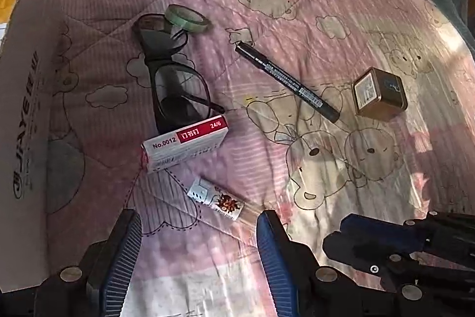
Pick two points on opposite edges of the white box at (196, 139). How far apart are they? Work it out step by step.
Actual size ≈ 7.1 cm
Opposite edges: (142, 158), (227, 129)
Size in the image = √((227 − 142)² + (158 − 129)²) = 90 px
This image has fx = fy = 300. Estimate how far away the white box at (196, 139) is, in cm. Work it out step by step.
Distance from the camera = focal length × actual size ÷ size in the image = 300 × 7.1 ÷ 90 = 23.7 cm
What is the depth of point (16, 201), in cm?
15.1
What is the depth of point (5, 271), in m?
0.120
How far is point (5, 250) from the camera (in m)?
0.125
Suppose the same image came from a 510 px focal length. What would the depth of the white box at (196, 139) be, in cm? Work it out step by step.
Distance from the camera = focal length × actual size ÷ size in the image = 510 × 7.1 ÷ 90 = 40.2 cm
